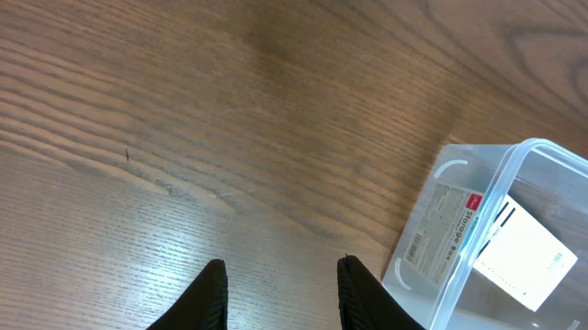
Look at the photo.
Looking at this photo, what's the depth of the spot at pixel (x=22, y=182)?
0.239 metres

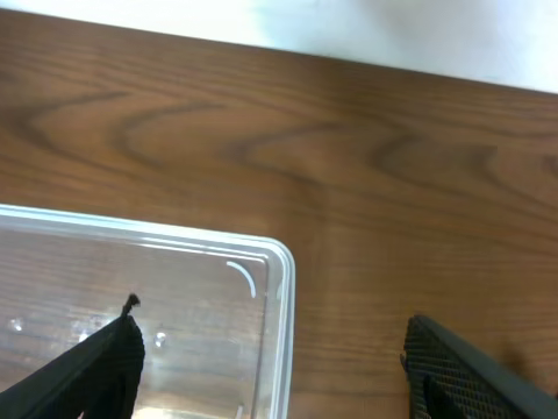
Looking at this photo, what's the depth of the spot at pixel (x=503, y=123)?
0.370 metres

